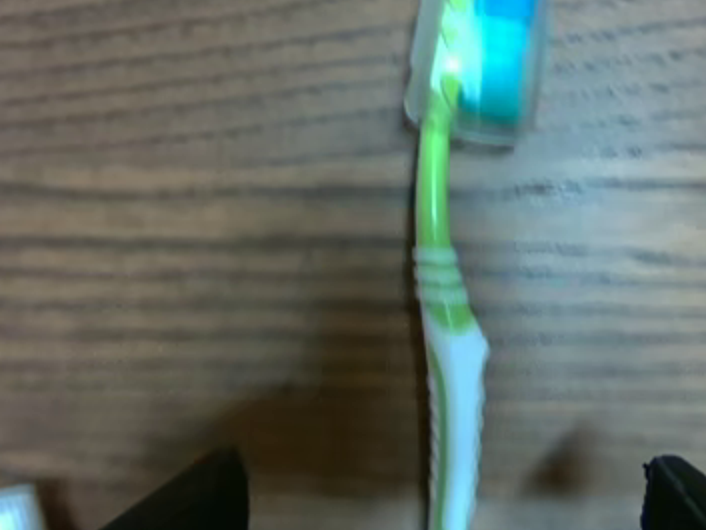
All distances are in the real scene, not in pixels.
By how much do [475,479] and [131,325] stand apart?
7.1 centimetres

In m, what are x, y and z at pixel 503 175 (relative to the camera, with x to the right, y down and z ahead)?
(0.029, -0.018, 0.124)

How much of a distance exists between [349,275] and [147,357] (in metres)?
0.04

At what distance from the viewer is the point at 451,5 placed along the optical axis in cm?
11.4

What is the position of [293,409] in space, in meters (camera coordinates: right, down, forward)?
(-0.011, 0.027, 0.127)

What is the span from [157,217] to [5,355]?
1.52 inches

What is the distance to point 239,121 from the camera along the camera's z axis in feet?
0.43

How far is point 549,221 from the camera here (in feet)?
0.40

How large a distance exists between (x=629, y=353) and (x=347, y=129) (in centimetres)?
7.0

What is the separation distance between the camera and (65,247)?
0.13 meters

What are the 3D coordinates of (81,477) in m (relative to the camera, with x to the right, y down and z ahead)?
(-0.050, 0.040, 0.132)

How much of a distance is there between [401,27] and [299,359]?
2.66 inches

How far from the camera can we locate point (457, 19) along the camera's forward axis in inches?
4.45

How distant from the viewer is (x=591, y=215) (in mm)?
121

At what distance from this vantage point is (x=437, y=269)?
0.394 ft

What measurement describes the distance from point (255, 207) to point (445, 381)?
0.05 meters

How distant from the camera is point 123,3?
0.13 metres

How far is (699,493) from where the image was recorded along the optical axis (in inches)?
2.92
